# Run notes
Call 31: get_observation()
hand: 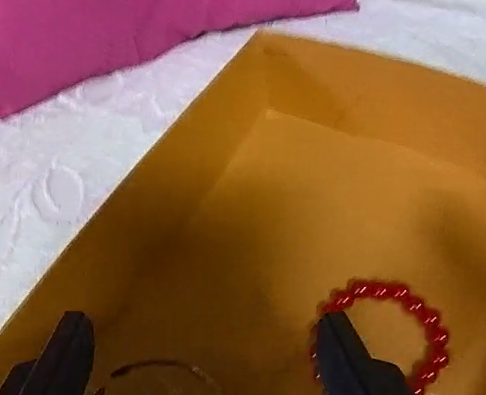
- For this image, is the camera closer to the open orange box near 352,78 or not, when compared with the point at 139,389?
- no
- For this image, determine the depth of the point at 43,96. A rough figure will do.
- 13 inches
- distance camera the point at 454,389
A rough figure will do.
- 7 inches
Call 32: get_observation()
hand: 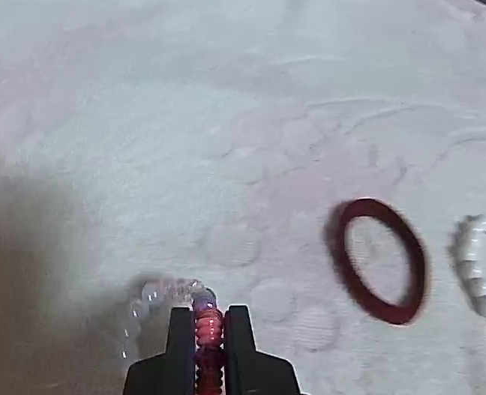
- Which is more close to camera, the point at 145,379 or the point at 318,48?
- the point at 145,379
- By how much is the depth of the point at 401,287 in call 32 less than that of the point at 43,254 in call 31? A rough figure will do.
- 2 inches
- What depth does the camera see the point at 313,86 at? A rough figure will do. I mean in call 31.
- 10 inches
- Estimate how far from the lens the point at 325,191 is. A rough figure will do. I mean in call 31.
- 10 inches
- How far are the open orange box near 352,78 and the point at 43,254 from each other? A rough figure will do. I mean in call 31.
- 8 inches
